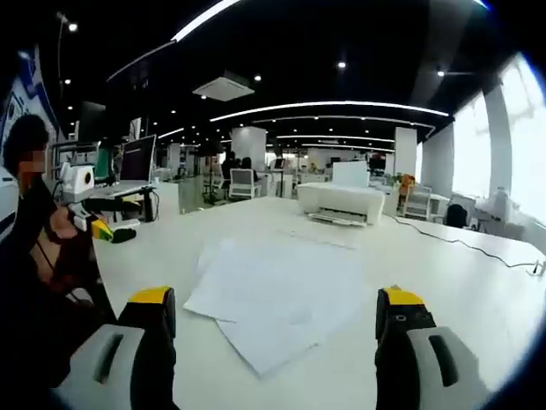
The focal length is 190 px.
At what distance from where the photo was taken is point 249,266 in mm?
422

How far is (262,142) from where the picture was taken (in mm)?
5812

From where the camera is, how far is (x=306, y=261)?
456 millimetres

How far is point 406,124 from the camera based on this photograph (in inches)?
164.14

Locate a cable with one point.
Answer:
(468, 244)

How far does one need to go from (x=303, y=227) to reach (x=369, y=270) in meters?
0.353

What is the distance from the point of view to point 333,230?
0.693 metres

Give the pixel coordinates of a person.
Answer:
(33,257)

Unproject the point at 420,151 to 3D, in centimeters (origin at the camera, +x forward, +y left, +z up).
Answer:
(497.9, -535.5, 197.9)

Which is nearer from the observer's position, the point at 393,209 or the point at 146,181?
the point at 146,181

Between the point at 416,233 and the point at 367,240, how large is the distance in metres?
0.314

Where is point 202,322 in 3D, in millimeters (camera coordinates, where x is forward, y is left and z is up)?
(237, 112, -185)

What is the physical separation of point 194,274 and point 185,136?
20.040ft

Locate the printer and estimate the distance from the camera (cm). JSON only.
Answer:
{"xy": [341, 203], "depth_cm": 83.9}

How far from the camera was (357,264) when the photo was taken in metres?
0.431

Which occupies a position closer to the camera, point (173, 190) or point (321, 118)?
point (173, 190)

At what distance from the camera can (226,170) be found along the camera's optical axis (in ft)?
12.436

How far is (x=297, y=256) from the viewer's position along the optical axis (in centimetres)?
48.6

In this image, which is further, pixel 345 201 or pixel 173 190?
pixel 173 190

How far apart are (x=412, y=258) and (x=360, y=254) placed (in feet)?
0.592
